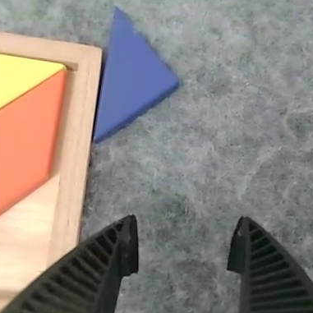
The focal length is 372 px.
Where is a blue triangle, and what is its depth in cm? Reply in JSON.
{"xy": [130, 75], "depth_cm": 17.0}
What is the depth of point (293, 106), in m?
0.18
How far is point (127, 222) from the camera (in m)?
0.12
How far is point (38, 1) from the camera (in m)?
0.18
